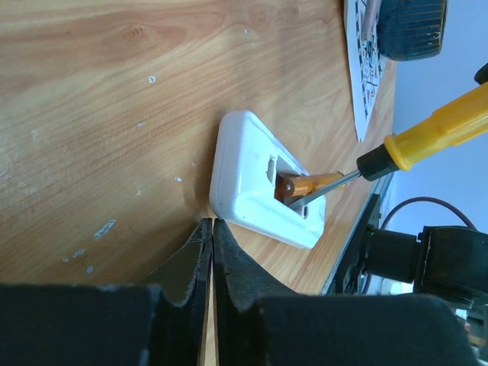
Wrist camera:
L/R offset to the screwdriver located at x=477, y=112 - right: 11 cm
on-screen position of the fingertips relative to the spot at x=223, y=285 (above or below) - above
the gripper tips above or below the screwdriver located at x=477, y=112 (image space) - below
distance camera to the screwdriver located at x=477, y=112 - 13 cm
